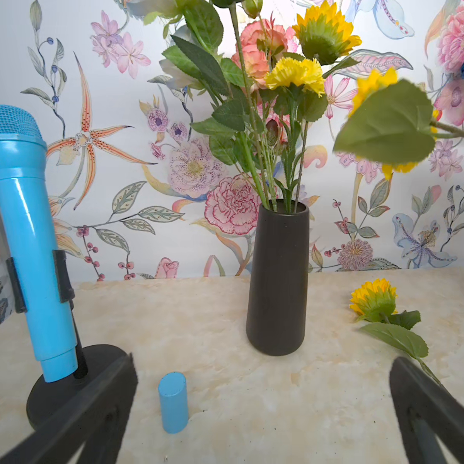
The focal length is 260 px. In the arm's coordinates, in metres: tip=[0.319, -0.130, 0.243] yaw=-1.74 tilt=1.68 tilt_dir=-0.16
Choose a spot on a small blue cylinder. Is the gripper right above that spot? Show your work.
Small blue cylinder: pixel (173, 401)
Spot straight below the gripper: below the picture
Offset right in the picture ≈ -0.088 m
Offset up in the picture ≈ 0.129 m
Picture right, in the arm's axes = (cos(yaw), sin(yaw)) = (cos(-1.74), sin(-1.74)) = (-0.168, -0.986)
Picture up, in the arm's axes = (-sin(yaw), cos(yaw)) = (0.986, -0.168)
Move = offset right * picture right + offset up * picture up = -0.088 * (-0.168, -0.986) + 0.129 * (0.986, -0.168) = (0.142, 0.065) m
New position = tip + move = (0.319, -0.130) + (0.142, 0.065) = (0.461, -0.065) m
Distance to move = sqrt(0.142^2 + 0.065^2) = 0.156 m
Lined up (within 0.02 m)? 0.156 >= 0.02, so no
